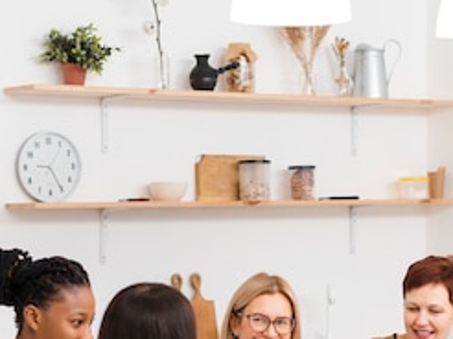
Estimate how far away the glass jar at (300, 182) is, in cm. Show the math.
Edge pixels: (302, 165), (302, 200)
True size ≈ 14.1 cm
Size in pixels = 200 − 165 = 35 px
Focal length ≈ 1600 px
Depth = focal length × true size ÷ size in pixels = 1600 × 14.1 ÷ 35 = 644.6 cm
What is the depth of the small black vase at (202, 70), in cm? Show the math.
Edge pixels: (204, 53), (204, 91)
True size ≈ 14.3 cm
Size in pixels = 91 − 53 = 38 px
Depth = focal length × true size ÷ size in pixels = 1600 × 14.3 ÷ 38 = 602.1 cm
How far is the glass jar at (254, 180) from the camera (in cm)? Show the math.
Edge pixels: (254, 158), (254, 202)
True size ≈ 16.8 cm
Size in pixels = 202 − 158 = 44 px
Depth = focal length × true size ÷ size in pixels = 1600 × 16.8 ÷ 44 = 610.9 cm
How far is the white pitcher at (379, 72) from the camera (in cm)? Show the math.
Edge pixels: (387, 39), (387, 97)
True size ≈ 23.9 cm
Size in pixels = 97 − 39 = 58 px
Depth = focal length × true size ÷ size in pixels = 1600 × 23.9 ÷ 58 = 659.3 cm
